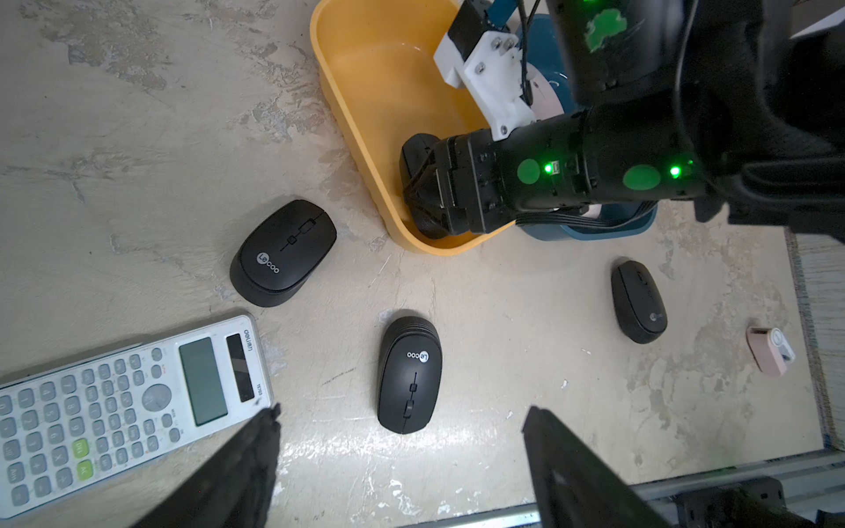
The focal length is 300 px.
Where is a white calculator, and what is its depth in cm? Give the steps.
Position in the image: (95, 416)
Endpoints: (101, 355), (144, 461)
Size in pixels = sqrt((144 - 101)^2 + (461 - 355)^2) = 114 px
Real size: about 7.8 cm
Depth = focal length * real size / size in pixels = 300 * 7.8 / 114 = 20.5 cm
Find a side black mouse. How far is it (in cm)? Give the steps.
Position in the image: (638, 303)
Endpoints: (615, 309), (659, 294)
Size in pixels = sqrt((659 - 615)^2 + (309 - 294)^2) = 46 px
Real size: about 5.5 cm
Depth = focal length * real size / size in pixels = 300 * 5.5 / 46 = 35.9 cm
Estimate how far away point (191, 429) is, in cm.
22.2
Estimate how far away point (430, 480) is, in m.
0.282
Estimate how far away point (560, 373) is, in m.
0.341
